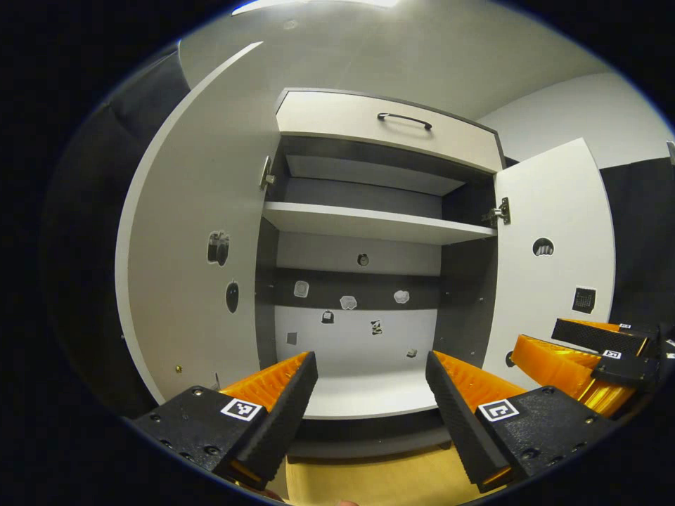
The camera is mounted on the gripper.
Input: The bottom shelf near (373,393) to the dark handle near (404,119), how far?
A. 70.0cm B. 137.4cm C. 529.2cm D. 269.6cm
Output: A. 70.0cm
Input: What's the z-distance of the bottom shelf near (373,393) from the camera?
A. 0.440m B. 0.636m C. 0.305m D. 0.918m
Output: A. 0.440m
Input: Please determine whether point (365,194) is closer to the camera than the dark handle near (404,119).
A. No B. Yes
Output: A. No
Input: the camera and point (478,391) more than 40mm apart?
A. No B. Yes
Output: B. Yes
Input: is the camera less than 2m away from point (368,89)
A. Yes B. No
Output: A. Yes
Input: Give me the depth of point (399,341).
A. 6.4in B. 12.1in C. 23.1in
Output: C. 23.1in
